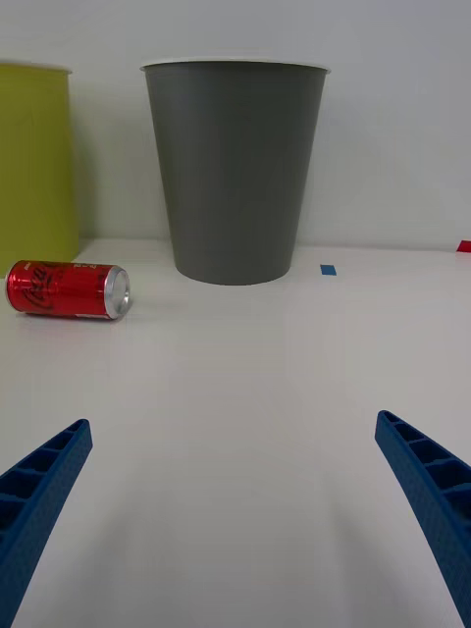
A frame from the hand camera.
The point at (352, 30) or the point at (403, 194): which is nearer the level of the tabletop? the point at (403, 194)
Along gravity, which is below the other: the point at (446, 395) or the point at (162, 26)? the point at (446, 395)
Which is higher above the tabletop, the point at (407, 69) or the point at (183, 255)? the point at (407, 69)
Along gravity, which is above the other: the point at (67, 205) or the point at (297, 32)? the point at (297, 32)
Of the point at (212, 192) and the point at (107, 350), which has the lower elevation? the point at (107, 350)
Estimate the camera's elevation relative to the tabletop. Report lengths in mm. 187 millimetres
